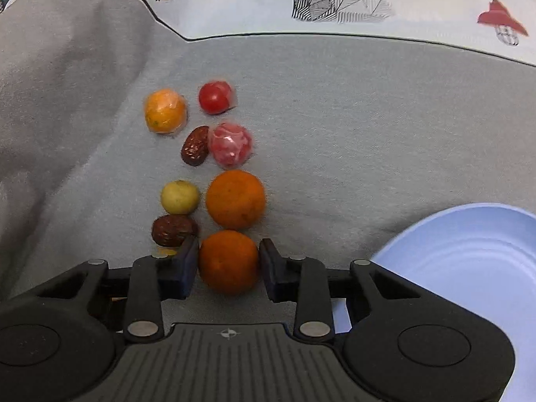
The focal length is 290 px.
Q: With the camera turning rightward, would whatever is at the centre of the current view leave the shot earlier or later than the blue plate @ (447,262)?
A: earlier
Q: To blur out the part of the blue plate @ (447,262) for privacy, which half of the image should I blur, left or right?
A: right
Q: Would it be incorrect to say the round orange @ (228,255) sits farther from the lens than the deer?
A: yes
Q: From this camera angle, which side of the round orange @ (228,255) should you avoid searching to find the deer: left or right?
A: left
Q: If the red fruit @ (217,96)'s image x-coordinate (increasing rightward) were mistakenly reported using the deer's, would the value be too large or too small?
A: too large
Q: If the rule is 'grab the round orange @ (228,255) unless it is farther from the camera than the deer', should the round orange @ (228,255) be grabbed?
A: yes
